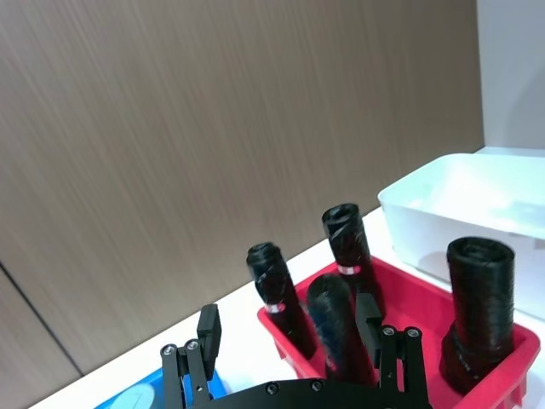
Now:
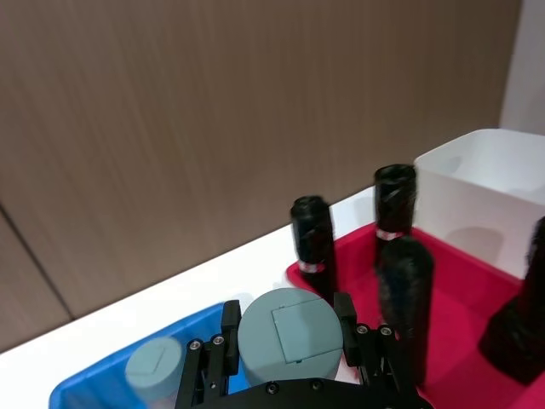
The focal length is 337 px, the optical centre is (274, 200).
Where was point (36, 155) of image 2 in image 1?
[39, 232]
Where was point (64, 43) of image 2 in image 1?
[55, 140]
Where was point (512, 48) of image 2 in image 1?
[478, 72]
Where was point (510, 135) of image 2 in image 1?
[472, 158]
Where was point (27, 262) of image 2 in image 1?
[38, 325]
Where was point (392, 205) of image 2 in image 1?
[339, 243]
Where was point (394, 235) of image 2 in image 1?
[352, 269]
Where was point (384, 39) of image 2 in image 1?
[342, 87]
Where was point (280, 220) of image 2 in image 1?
hidden
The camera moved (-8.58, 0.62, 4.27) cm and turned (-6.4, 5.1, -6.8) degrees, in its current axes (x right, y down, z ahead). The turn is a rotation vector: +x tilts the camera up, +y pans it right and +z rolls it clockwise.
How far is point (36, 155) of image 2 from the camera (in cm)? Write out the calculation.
Same point in image 1: (39, 232)
Lens distortion: small
Without the rotation = (39, 232) rotated by (6.4, -5.1, 6.8) degrees = (-9, 163)
Parallax in x = -9 − 36 = -45 px
Pixels from centre = -9 − 274 = -283 px
Depth = (focal length × move right − pixels from centre × move ahead) ÷ parallax = (337 × (-8.58) − (-283) × 4.27) ÷ (-45) = (-2891.46 − (-1208.41)) ÷ (-45) = -1683.05 ÷ (-45) = 37.4 cm
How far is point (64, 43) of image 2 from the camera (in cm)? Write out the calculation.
Same point in image 1: (55, 140)
Lens distortion: small
Without the rotation = (55, 140) rotated by (6.4, -5.1, 6.8) degrees = (14, 65)
Parallax in x = 14 − 64 = -50 px
Pixels from centre = 14 − 274 = -260 px
Depth = (focal length × move right − pixels from centre × move ahead) ÷ parallax = (337 × (-8.58) − (-260) × 4.27) ÷ (-50) = (-2891.46 − (-1110.2)) ÷ (-50) = -1781.26 ÷ (-50) = 35.6 cm
